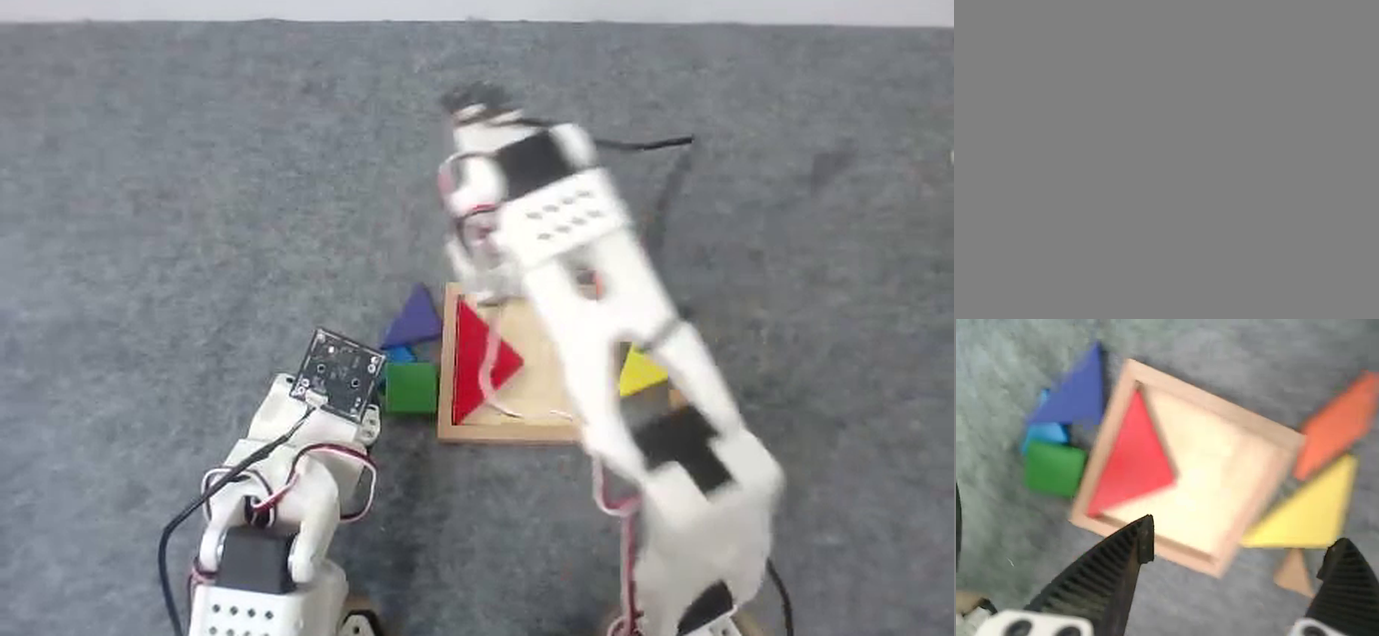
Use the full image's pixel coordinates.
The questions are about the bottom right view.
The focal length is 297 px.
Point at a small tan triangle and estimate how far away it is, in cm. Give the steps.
Position in the image: (1293, 573)
Edge pixels: (1274, 580), (1308, 571)
Apparent size = √((1308 - 1274)² + (580 - 571)²) = 35 px
Physical size ≈ 2.7 cm
Distance from the camera = focal length × physical size / apparent size = 297 × 2.7 / 35 = 22.9 cm
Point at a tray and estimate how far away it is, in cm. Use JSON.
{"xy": [1217, 403], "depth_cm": 18.8}
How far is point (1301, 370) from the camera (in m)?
0.184
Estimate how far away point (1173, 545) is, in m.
0.226
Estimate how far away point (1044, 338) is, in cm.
18.2
